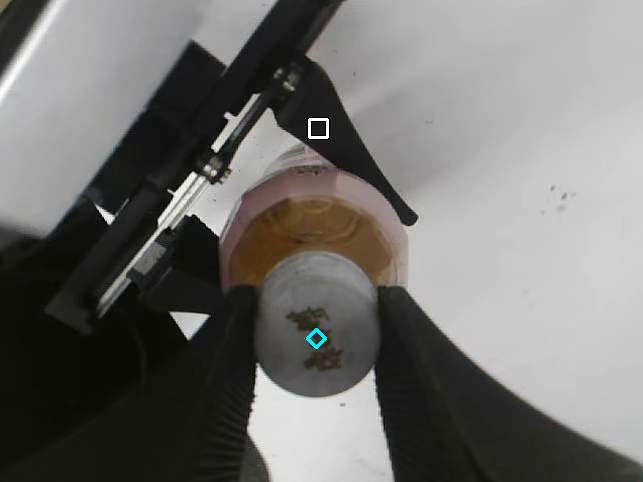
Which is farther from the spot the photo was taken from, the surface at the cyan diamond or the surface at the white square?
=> the surface at the white square
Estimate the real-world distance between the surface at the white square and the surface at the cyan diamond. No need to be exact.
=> 8 centimeters
